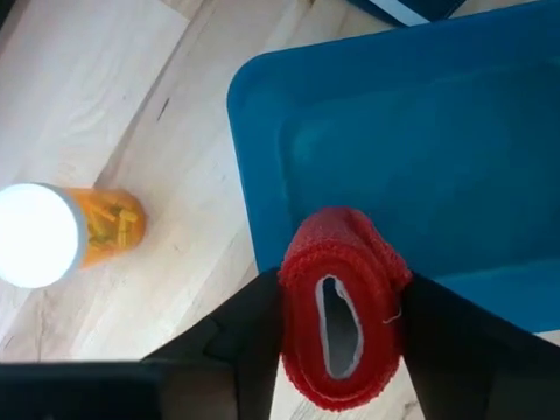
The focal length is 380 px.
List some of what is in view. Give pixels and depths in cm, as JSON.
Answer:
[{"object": "white cap", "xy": [54, 233], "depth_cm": 16.6}, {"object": "red bottle", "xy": [337, 314], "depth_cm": 8.8}]

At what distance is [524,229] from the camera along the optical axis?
0.199m

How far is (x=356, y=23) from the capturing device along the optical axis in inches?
8.09

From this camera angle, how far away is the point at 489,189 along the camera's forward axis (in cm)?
20.0

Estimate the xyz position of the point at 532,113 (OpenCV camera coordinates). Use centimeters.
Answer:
(13.5, -5.2, 19.2)

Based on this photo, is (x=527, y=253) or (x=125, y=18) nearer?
(x=527, y=253)

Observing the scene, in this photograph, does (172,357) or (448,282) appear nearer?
(172,357)

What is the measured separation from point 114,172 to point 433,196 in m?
0.184

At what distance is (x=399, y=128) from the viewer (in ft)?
0.671

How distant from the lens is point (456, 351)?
66mm

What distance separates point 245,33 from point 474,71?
12.7 centimetres

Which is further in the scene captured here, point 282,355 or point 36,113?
point 36,113

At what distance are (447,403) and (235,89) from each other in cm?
12.5

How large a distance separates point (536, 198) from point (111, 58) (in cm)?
25.3

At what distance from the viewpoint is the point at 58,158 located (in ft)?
0.767

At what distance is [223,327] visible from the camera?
0.228 feet

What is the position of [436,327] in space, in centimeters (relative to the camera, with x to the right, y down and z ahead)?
(3.2, 2.4, 7.4)

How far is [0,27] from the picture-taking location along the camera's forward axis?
9.19 inches
